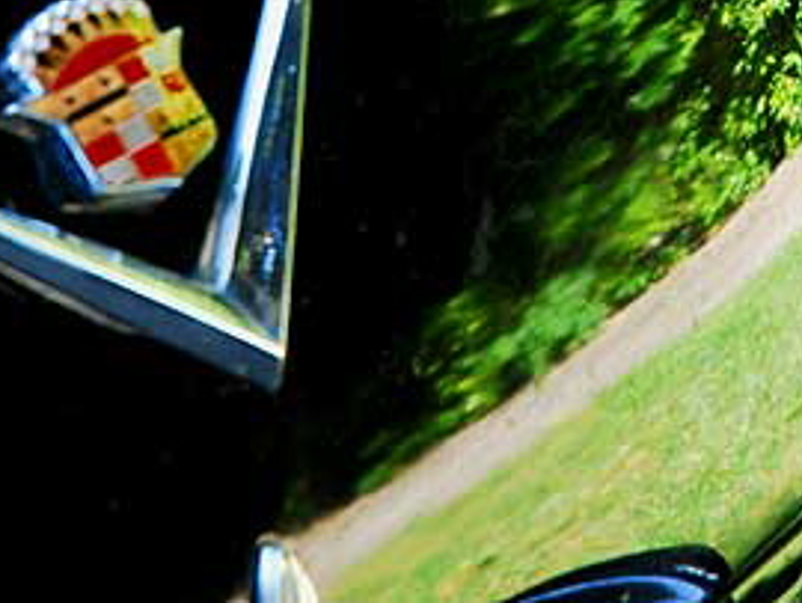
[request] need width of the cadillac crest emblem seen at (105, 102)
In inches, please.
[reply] 5.1 in
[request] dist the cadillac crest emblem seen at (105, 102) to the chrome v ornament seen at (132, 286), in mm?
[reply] 111 mm
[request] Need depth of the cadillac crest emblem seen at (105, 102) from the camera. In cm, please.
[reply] 217.9 cm
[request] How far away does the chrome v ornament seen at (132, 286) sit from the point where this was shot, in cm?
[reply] 215.9 cm
